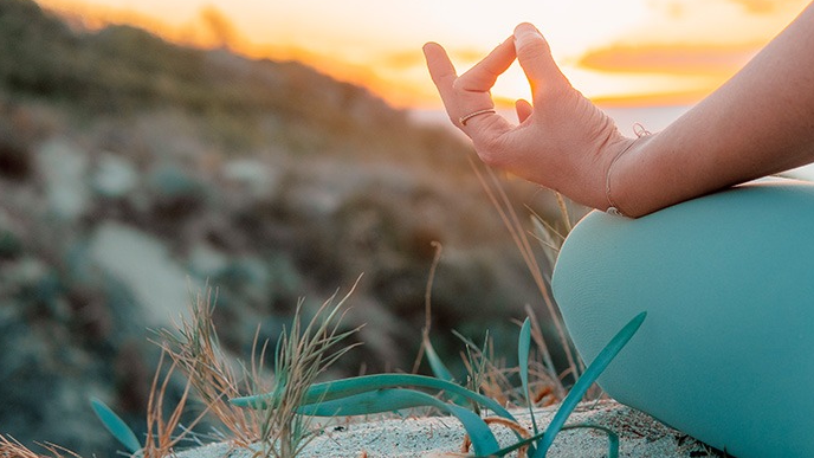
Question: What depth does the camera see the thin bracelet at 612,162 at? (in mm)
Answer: 812 millimeters

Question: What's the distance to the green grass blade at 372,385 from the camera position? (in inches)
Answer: 30.3 inches

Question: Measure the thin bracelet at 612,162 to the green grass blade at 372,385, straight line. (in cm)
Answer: 17.9 centimeters

